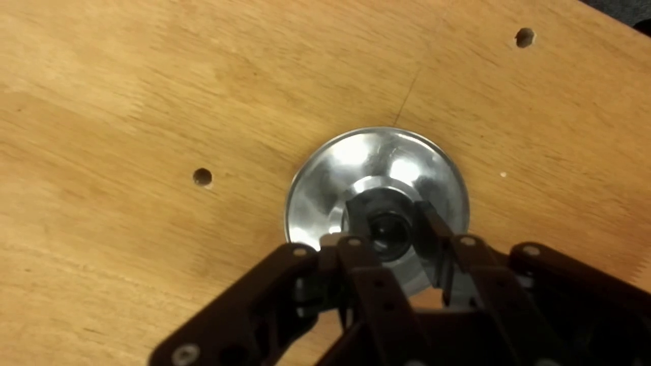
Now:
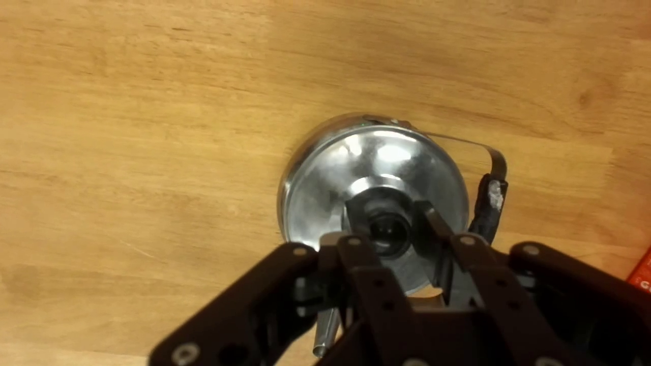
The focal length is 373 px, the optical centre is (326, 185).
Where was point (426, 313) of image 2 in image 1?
on the gripper
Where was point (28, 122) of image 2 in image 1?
out of view
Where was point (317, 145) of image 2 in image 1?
moved
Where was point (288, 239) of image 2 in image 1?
moved
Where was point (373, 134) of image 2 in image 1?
moved
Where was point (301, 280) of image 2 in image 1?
on the gripper
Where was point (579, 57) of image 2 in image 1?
out of view
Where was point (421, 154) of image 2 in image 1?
moved
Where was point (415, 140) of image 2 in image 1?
moved
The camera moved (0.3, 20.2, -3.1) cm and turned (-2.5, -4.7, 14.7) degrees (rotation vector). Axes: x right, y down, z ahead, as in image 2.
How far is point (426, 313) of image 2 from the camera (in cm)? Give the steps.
Same point in image 1: it moves with the camera, so can't triangulate
Depth by eye ≈ 9.6 cm
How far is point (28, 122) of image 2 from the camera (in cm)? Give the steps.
Same point in image 1: out of view, so can't triangulate
Depth by eye ≈ 27.0 cm
